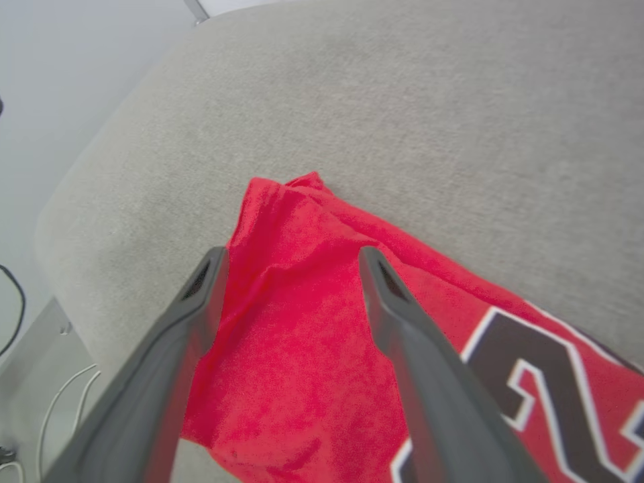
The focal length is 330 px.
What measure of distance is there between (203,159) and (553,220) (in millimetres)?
288

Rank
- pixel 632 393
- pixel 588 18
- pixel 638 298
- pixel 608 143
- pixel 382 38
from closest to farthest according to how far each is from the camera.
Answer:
pixel 632 393 < pixel 638 298 < pixel 608 143 < pixel 588 18 < pixel 382 38

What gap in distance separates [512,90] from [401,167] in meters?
0.09

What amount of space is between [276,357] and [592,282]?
0.15 metres

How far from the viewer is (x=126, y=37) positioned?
29.80 inches

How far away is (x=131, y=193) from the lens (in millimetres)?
345

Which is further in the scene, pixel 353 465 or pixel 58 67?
pixel 58 67

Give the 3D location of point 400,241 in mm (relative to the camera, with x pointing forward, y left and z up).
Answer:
(184, -42, 0)

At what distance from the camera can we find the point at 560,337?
144 mm

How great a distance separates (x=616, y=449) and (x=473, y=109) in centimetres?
19.8

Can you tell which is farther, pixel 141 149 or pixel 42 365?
pixel 42 365

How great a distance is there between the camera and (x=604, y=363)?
5.35 inches

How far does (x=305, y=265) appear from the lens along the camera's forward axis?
17.8 centimetres

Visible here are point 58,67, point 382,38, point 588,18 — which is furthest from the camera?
point 58,67

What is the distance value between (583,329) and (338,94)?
240 millimetres

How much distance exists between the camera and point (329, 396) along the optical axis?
149mm

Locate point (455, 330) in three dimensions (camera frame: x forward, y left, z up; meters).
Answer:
(0.152, -0.059, -0.039)

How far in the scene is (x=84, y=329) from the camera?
0.28 metres

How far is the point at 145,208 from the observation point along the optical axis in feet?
1.06

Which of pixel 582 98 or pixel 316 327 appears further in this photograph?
pixel 582 98

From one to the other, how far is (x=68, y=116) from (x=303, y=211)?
859mm

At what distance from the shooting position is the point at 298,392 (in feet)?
0.51

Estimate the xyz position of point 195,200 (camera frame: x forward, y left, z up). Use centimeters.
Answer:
(29.5, 11.8, 3.8)
